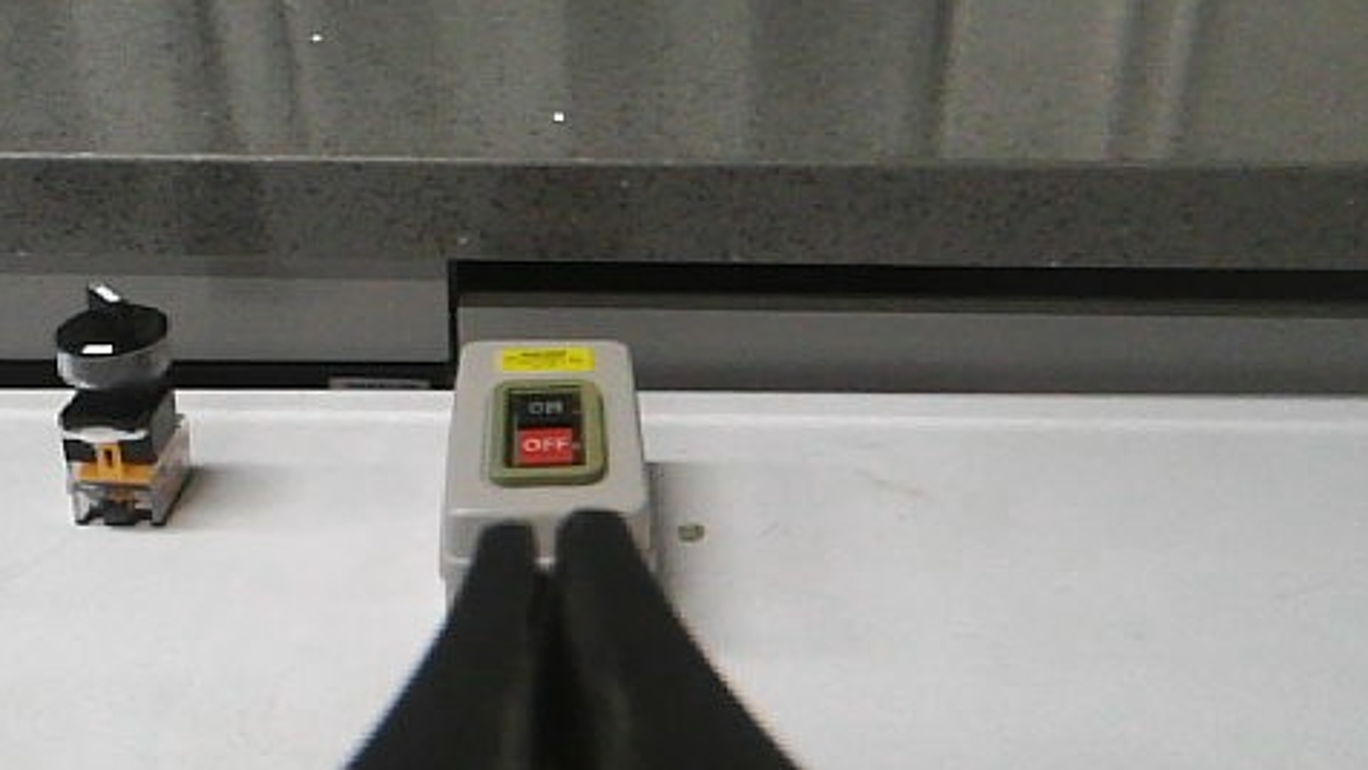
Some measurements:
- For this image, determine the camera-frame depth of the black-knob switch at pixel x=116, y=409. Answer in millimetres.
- 425 mm.
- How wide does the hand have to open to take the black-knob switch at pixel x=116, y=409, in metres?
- Around 0.032 m, I'd say.
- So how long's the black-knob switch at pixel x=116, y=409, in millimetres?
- Somewhere around 74 mm.
